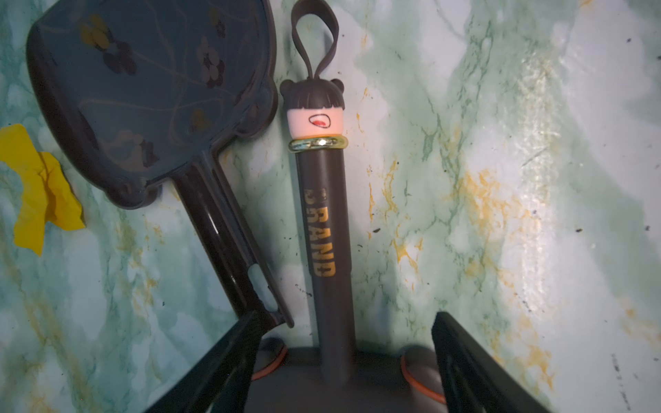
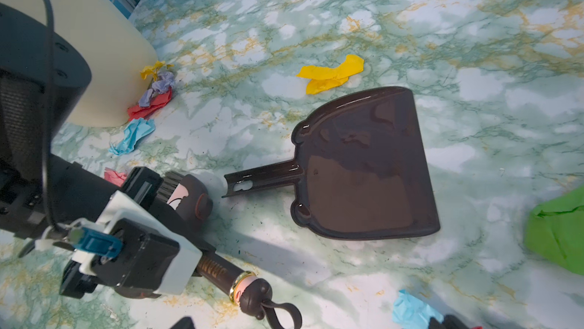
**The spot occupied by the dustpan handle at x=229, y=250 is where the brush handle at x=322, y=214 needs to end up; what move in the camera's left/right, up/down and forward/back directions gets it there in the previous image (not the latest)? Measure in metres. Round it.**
0.06 meters to the left / 0.02 meters down / 0.03 meters forward

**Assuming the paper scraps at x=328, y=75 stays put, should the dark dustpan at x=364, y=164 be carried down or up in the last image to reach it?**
Up

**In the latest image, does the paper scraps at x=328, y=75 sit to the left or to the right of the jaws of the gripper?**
Right

